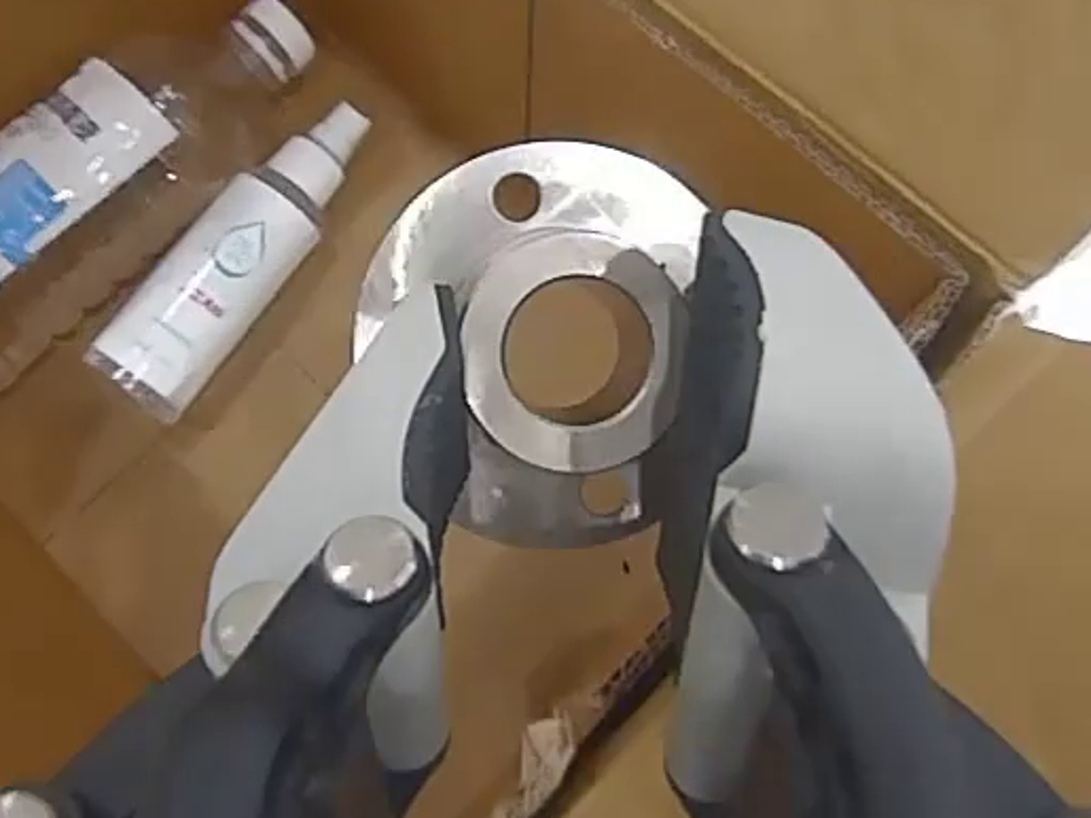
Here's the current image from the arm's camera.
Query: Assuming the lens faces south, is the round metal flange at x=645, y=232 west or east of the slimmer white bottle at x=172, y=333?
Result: West.
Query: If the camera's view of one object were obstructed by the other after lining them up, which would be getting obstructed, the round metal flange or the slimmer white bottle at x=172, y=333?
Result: The slimmer white bottle.
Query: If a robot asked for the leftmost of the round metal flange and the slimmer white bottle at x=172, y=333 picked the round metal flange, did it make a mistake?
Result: Yes.
